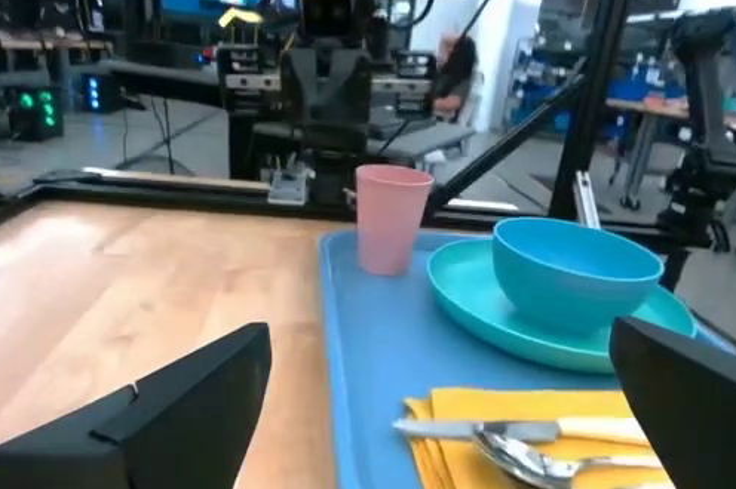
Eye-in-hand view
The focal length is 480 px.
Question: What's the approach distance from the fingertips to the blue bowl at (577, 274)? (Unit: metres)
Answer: Estimated 0.268 metres.

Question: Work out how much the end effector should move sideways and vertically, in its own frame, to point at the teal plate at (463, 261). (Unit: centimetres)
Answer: To center the teal plate at (463, 261) on the tool axis, the gripper moves 6.9 centimetres to the right and 14.2 centimetres down.

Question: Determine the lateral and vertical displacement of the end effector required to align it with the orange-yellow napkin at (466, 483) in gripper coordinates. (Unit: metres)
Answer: The sideways and vertical offset from the gripper's axis to the orange-yellow napkin at (466, 483) is 0.030 metres to the right and 0.153 metres down.

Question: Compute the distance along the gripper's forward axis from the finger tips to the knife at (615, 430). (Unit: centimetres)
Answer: 16.6 centimetres more.

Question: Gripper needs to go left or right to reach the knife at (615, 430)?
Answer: The knife at (615, 430)? right.

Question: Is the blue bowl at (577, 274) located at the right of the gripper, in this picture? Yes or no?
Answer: Yes.

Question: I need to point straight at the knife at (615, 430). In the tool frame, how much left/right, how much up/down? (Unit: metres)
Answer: To line the gripper up with the knife at (615, 430) in its own frame, it should move 0.140 metres to the right and 0.168 metres down.

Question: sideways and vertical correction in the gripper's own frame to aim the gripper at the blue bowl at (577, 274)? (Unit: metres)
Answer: The in-plane displacement from the gripper axis to the blue bowl at (577, 274) amounts to 0.141 metres to the right and 0.097 metres down.

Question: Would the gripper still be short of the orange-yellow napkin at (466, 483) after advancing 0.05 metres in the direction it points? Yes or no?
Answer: Yes.

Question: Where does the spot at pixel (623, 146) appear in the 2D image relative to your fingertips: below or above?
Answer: The spot at pixel (623, 146) appears above the fingertips in the 2D image.

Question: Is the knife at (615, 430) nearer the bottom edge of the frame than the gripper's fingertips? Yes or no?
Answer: Yes.

